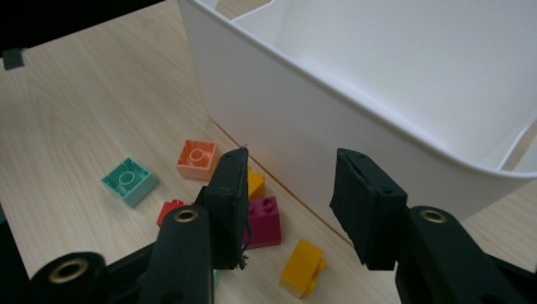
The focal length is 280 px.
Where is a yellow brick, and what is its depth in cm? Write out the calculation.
Position in the image: (304, 266)
Opposite edges: (287, 261), (316, 276)
Span in pixels = sqrt((316 - 287)**2 + (276 - 261)**2) = 33 px
Actual span ~ 2.4 cm
Distance from the camera = focal length * actual span / span in pixels = 280 * 2.4 / 33 = 20.4 cm
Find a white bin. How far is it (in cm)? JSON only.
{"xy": [355, 120], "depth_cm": 13.0}
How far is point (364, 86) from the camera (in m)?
0.328
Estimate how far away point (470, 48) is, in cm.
23.1
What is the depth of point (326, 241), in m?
0.234
